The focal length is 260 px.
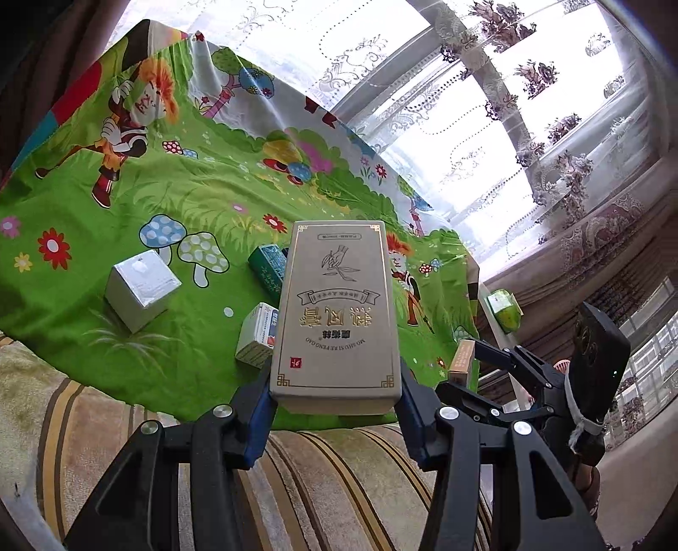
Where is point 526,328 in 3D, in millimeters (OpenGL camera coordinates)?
(1064, -194, -1151)

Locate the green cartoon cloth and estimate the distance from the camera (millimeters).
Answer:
[127,204], 186 millimeters

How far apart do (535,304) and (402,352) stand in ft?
3.86

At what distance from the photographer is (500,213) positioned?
79.6 cm

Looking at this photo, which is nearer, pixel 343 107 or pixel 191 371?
pixel 191 371

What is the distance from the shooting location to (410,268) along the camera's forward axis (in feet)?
2.04

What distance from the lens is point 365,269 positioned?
12.2 cm

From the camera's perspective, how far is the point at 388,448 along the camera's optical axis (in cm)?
19.7

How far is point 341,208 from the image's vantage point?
1.788 feet

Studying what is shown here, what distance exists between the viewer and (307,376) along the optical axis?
95mm

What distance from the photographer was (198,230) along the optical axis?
244mm

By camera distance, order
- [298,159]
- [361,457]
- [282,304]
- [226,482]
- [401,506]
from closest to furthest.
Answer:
[226,482] < [282,304] < [401,506] < [361,457] < [298,159]

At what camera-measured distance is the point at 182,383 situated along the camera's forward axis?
0.16 metres

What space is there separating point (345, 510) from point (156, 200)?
1.050 feet

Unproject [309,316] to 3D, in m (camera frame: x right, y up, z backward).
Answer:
(-0.010, -0.010, -0.109)

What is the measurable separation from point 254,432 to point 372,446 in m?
0.16

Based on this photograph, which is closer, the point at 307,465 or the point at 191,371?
the point at 307,465

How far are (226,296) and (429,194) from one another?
0.75m
